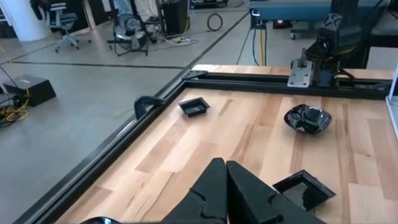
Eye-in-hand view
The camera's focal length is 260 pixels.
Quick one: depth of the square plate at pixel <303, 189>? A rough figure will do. Estimated at 366 millimeters.
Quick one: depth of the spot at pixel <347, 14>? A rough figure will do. Estimated at 517 millimeters.
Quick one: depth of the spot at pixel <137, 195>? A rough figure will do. Estimated at 413 millimeters.
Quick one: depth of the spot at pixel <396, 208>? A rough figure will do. Estimated at 329 millimeters.
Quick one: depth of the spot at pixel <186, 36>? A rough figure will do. Estimated at 4588 millimeters.
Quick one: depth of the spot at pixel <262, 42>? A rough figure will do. Estimated at 1199 millimeters.
